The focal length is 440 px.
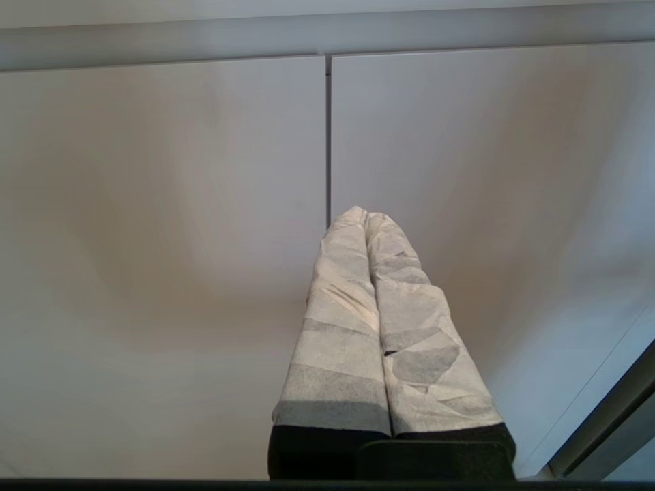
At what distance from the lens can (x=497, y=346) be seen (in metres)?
0.660

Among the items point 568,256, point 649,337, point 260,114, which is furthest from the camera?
point 649,337

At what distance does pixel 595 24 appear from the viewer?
1.185 ft

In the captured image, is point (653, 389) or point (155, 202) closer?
point (155, 202)

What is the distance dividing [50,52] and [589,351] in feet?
2.607

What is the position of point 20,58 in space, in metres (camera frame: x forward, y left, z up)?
(0.315, 0.218, 0.132)

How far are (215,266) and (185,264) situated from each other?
0.097 feet

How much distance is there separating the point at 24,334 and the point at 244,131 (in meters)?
0.352

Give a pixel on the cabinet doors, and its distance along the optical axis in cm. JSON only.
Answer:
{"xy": [93, 204], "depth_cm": 39.0}

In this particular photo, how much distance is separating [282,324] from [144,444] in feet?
1.215

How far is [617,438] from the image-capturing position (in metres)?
0.884

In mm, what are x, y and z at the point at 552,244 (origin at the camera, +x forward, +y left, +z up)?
(521, -260, 1)

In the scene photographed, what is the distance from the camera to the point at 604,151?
439 mm

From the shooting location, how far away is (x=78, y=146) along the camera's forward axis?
1.159ft

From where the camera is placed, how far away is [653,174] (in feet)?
1.544

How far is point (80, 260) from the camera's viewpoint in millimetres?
429

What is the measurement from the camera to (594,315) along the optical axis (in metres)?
0.642
